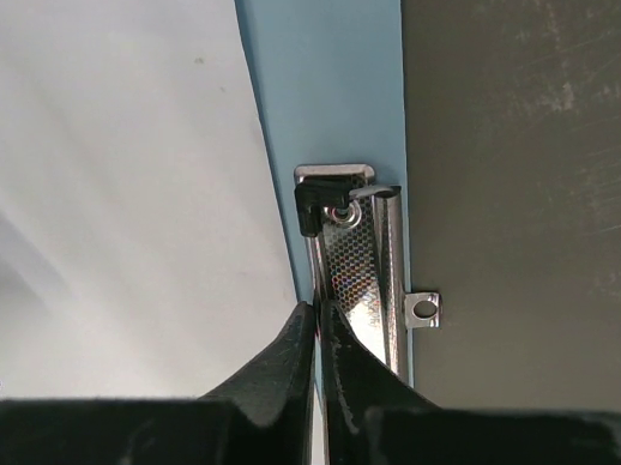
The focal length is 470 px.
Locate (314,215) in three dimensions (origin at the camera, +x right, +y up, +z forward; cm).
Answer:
(0.1, 0.5, 13.3)

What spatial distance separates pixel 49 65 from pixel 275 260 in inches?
3.32

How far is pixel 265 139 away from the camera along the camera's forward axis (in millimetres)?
130

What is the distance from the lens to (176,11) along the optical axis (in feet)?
0.389

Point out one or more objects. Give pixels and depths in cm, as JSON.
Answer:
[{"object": "clip", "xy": [361, 257], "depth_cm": 13.7}]

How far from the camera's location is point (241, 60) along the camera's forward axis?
4.75 inches

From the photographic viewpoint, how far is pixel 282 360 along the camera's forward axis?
0.095 meters

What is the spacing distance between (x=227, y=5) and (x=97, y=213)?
0.268ft

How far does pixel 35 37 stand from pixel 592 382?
195 mm

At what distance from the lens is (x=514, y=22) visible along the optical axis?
10.2 centimetres

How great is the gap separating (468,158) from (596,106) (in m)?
0.031

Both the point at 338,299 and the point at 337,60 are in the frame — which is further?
the point at 338,299

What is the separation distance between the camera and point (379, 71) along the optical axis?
114 millimetres

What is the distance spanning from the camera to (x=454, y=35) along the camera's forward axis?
0.349 feet

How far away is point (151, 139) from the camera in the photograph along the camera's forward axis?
5.44 inches

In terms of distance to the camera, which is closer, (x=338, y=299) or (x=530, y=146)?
(x=530, y=146)

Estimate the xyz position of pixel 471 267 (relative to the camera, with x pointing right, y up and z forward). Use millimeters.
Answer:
(47, -10, 135)

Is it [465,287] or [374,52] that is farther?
[465,287]
